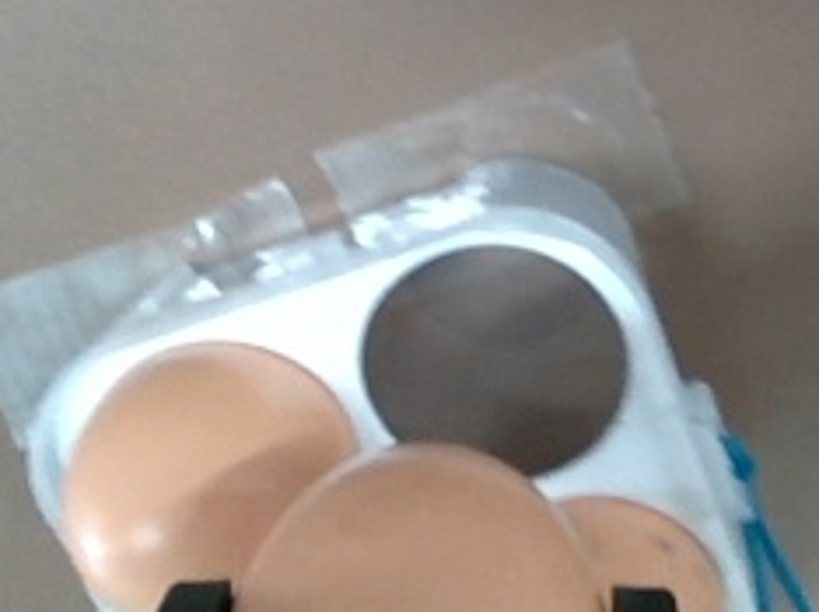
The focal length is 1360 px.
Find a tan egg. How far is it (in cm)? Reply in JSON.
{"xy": [208, 442], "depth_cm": 20.3}
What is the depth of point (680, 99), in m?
0.228
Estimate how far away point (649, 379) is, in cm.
20.9
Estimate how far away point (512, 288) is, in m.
0.213
